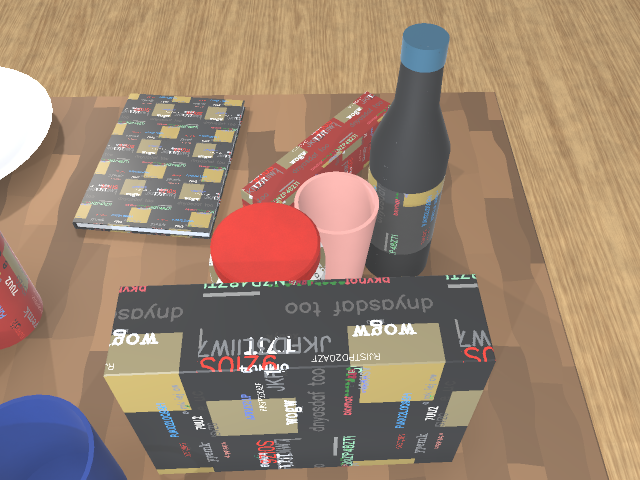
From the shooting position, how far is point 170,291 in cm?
38.2

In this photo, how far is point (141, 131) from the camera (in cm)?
68.6

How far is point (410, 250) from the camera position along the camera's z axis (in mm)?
541

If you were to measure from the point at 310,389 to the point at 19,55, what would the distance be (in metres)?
2.326

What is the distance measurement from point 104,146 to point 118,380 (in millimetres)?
396

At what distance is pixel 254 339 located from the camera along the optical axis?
1.185ft

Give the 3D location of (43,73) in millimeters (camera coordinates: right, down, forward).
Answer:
(-958, -577, 2233)

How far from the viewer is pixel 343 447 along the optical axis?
442 millimetres

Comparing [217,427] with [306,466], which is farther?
[306,466]

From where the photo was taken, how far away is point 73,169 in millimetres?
665

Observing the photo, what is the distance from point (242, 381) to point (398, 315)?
0.096 metres

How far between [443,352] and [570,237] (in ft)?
5.068

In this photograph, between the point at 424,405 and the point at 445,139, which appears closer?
the point at 424,405

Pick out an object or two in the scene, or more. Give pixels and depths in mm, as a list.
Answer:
- book [163, 167]: 652 mm
- cup [341, 212]: 540 mm

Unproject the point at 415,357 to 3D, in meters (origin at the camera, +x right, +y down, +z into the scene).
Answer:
(0.052, 0.065, 0.354)

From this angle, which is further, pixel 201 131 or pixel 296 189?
pixel 201 131

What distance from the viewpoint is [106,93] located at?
2.164 meters

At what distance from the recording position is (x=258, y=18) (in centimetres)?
244.4
